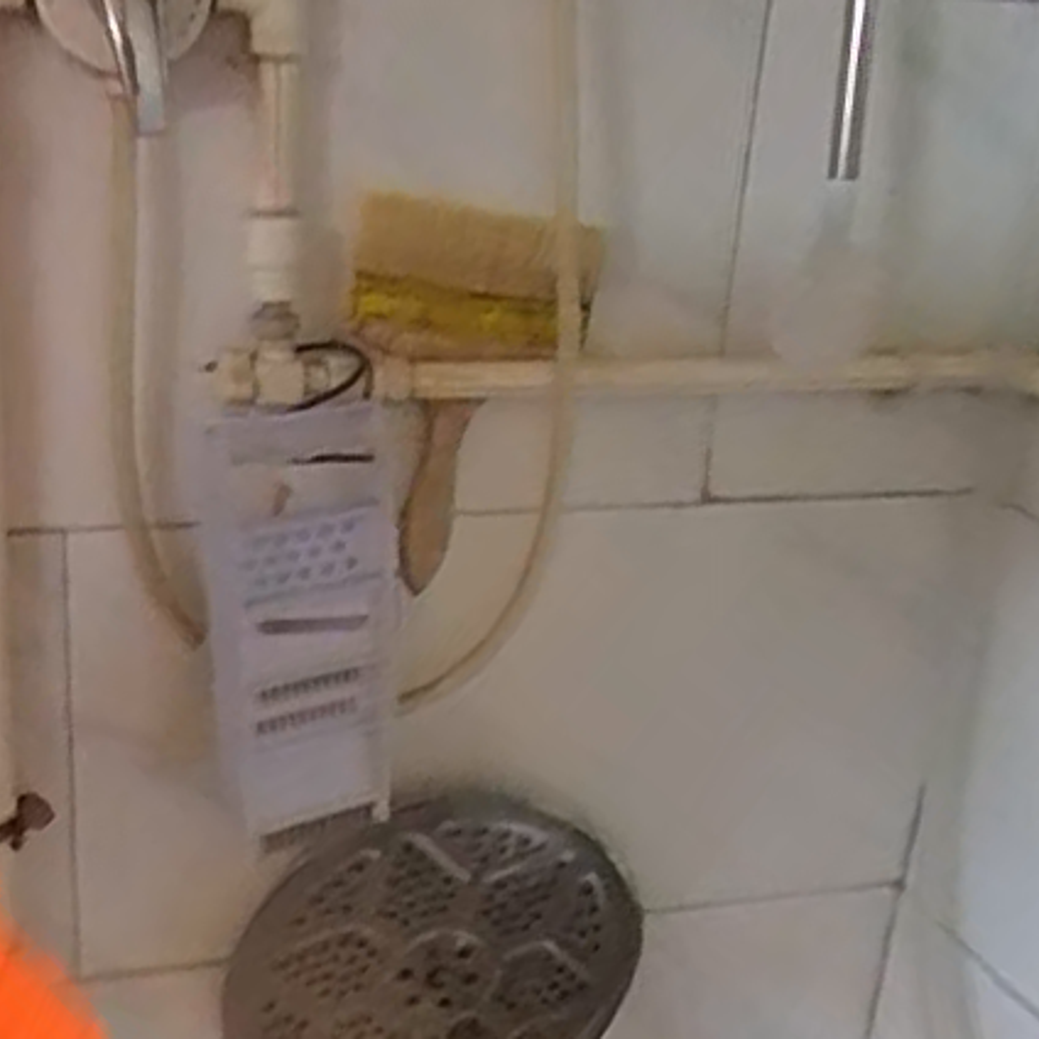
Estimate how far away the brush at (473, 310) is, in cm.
79.6
